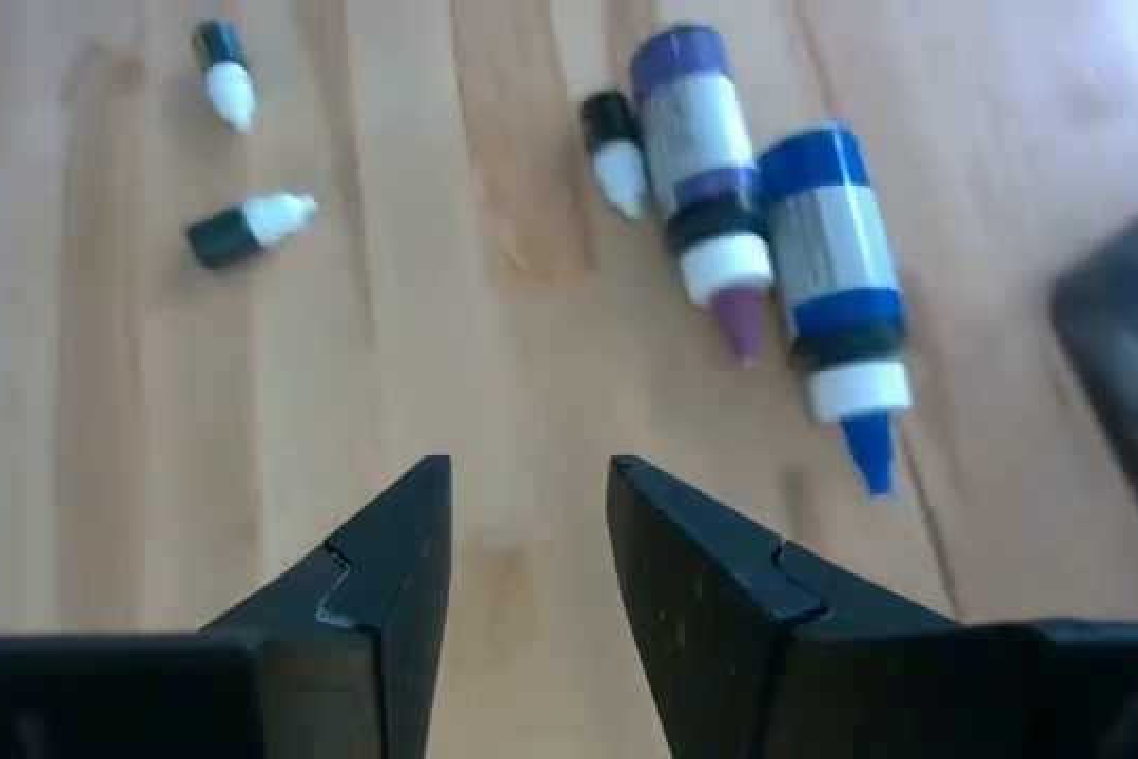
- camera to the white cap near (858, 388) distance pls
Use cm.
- It's 21.2cm away.
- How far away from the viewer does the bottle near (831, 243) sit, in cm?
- The camera is 21.9cm from the bottle near (831, 243).
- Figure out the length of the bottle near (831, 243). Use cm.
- Best guess, 12.2cm.
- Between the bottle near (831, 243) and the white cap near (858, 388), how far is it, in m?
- Around 0.047m.
